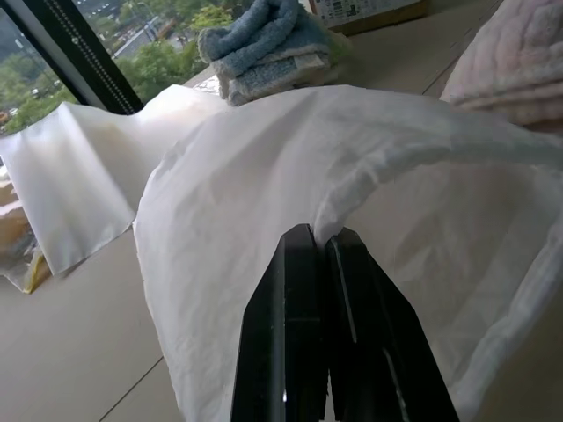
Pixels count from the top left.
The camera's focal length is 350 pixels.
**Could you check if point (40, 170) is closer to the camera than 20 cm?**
Nope

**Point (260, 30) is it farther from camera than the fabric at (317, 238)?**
Yep

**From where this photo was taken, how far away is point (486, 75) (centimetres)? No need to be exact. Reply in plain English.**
21 cm from the camera.

